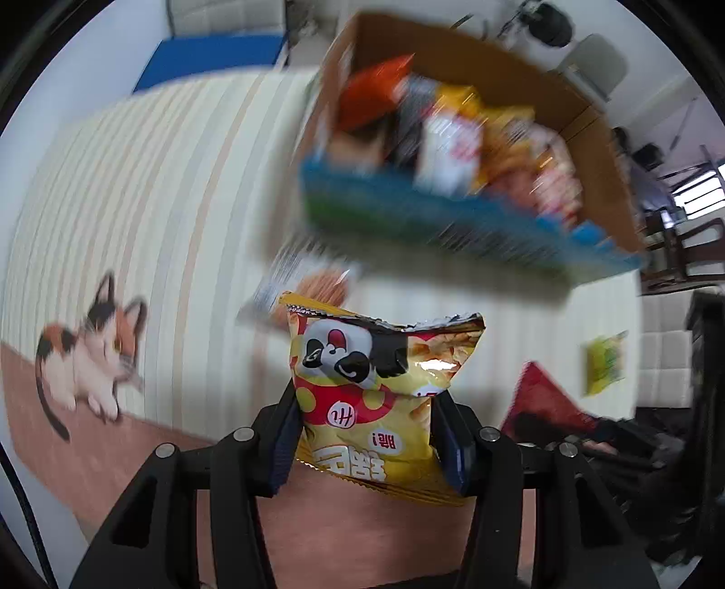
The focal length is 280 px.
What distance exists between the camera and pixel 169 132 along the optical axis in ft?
0.772

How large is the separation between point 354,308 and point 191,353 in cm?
15.7

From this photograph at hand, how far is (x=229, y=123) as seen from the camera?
0.812 feet

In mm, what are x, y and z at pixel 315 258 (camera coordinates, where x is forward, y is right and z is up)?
(227, -42, 40)

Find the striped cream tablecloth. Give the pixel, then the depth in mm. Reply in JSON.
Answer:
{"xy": [158, 204], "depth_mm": 226}

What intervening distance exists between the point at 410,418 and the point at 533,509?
344 mm

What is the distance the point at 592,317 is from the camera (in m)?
0.287

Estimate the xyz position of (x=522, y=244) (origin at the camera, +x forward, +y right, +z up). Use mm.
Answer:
(205, 132, 53)

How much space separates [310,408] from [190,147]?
323 millimetres

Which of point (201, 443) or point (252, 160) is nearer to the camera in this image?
point (201, 443)

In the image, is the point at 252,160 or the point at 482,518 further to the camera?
the point at 252,160

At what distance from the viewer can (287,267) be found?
0.781ft

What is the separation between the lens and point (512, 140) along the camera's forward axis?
24.0 cm

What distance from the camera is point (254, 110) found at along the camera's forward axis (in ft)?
0.833

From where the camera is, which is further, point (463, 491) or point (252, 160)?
point (252, 160)

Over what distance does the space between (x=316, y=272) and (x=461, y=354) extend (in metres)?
0.159

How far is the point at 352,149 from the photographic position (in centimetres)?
25.4

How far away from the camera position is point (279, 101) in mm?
260
